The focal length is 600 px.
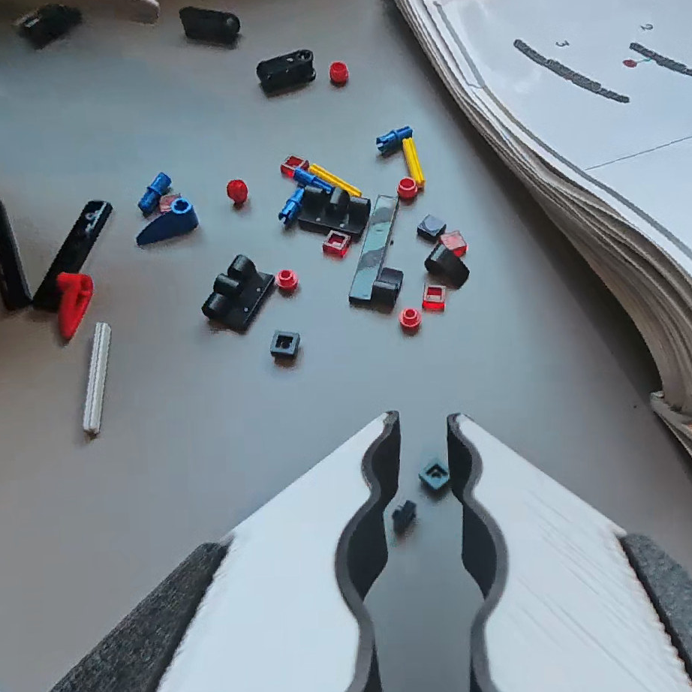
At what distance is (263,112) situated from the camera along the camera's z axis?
0.28 meters

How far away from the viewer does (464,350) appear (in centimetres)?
20.6

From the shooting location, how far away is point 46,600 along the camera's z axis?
17.1 cm

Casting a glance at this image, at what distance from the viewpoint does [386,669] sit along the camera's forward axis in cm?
15.0

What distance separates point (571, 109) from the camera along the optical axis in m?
0.24

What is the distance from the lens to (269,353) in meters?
0.21

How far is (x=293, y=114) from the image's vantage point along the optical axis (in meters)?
0.28

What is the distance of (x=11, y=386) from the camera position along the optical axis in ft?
0.69

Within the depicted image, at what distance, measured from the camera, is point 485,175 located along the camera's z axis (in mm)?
251
